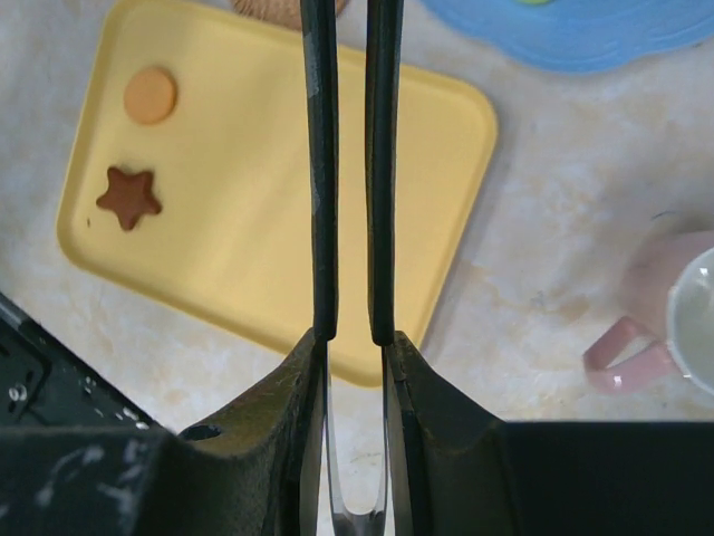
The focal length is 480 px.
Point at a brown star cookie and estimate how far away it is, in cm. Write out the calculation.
Position in the image: (127, 198)
Endpoints: (100, 196), (160, 203)
Size in pixels = √((160 - 100)² + (203 - 196)²) = 60 px
Actual size ≈ 4.6 cm
Distance from the camera = focal length × actual size / size in pixels = 480 × 4.6 / 60 = 36.8 cm
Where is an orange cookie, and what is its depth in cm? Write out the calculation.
Position in the image: (151, 88)
Endpoints: (150, 67), (150, 124)
Size in pixels = 124 - 67 = 57 px
Actual size ≈ 4.3 cm
Distance from the camera = focal length × actual size / size in pixels = 480 × 4.3 / 57 = 36.2 cm
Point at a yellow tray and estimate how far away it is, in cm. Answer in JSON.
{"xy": [213, 257], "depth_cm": 37.4}
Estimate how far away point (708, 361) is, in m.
0.25
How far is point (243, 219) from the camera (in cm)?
36.6
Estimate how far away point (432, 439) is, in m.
0.07
